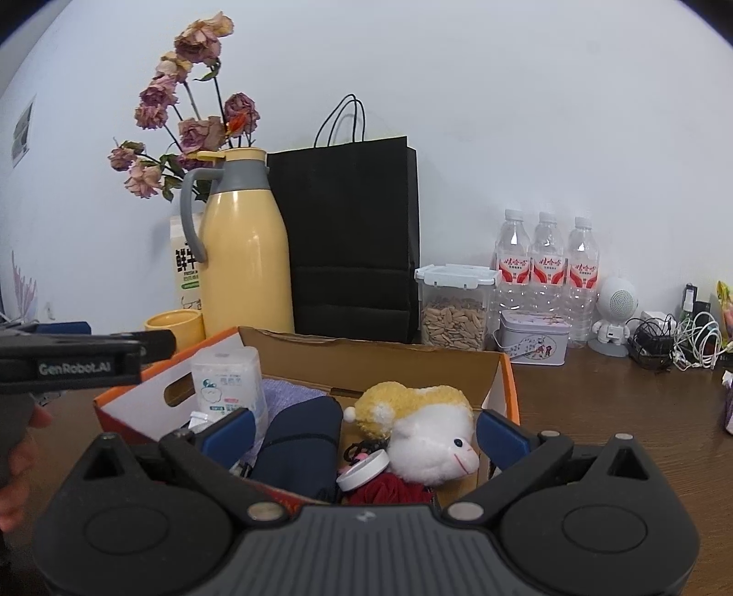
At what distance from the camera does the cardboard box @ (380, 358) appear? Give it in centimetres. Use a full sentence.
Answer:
From where the picture was taken, the cardboard box @ (380, 358) is about 37cm away.
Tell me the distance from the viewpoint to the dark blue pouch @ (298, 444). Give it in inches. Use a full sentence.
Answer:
Relative to the camera, the dark blue pouch @ (298, 444) sits at a depth of 9in.
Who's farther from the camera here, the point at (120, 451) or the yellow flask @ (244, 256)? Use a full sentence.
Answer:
Out of the point at (120, 451) and the yellow flask @ (244, 256), the one further from the camera is the yellow flask @ (244, 256).
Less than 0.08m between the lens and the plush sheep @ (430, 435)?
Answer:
No
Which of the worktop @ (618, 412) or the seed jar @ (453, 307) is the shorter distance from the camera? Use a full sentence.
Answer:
Of the seed jar @ (453, 307) and the worktop @ (618, 412), the one nearer the lens is the worktop.
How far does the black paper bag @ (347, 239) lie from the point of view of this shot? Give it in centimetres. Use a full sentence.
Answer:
In this image, the depth of the black paper bag @ (347, 239) is roughly 52cm.
